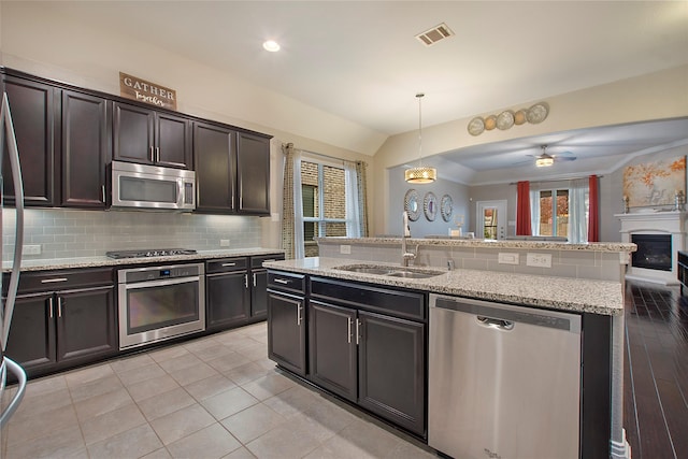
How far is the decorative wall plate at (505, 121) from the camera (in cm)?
475.4
